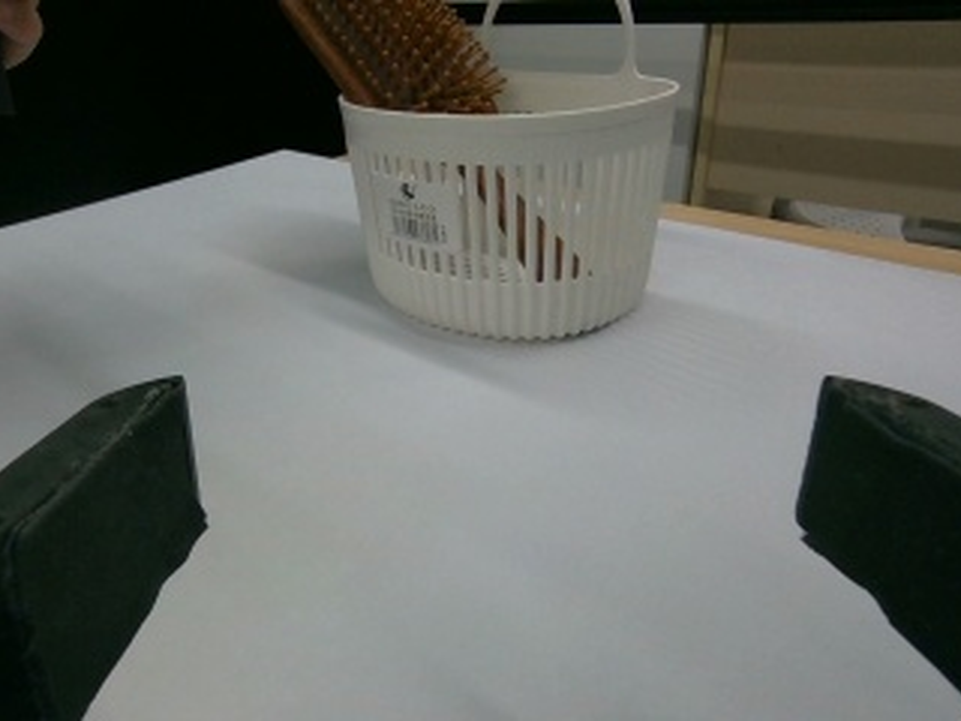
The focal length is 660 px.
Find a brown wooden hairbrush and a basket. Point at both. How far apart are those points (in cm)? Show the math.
Brown wooden hairbrush: pixel (397, 49), depth ≈ 31.5 cm
Basket: pixel (512, 199), depth ≈ 26.4 cm
Offset across the image ≈ 9.9 cm
Depth offset = 31.5 - 26.4 = 5.1 cm
Distance = √(offset across the image² + depth offset²) = √(9.9² + 5.1²) = 11.1 cm
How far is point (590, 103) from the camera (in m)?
0.318
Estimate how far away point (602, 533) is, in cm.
19.7
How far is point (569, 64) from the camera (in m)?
1.506
